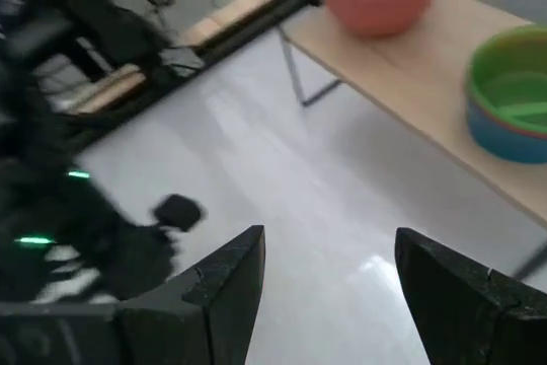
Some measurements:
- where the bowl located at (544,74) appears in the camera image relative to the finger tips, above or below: above
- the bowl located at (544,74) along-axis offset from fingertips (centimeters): 22.3
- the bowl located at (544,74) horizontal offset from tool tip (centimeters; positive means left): -21.6
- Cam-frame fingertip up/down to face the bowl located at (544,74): up
